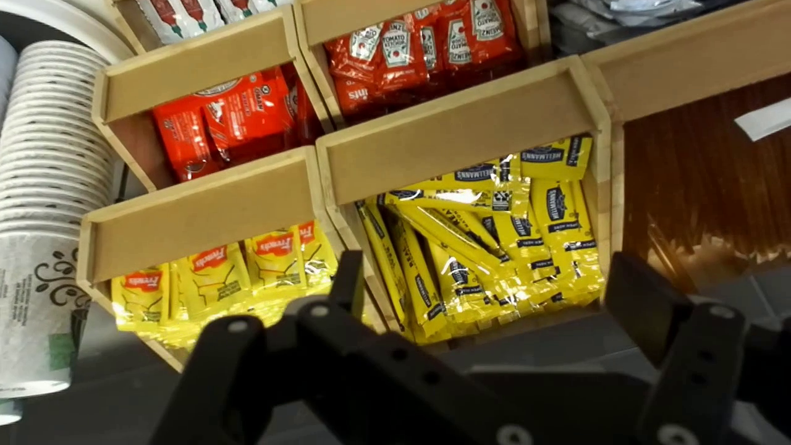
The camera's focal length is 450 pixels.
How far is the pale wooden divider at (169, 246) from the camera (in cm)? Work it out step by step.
Physical size: about 16.5 cm
Opposite edges: (77, 274), (323, 200)
Apparent size = sqrt((323 - 77)^2 + (274 - 200)^2) = 257 px
Distance = focal length * physical size / apparent size = 450 * 16.5 / 257 = 28.9 cm
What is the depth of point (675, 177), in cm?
31.2
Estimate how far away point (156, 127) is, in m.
0.388
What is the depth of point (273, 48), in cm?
32.9
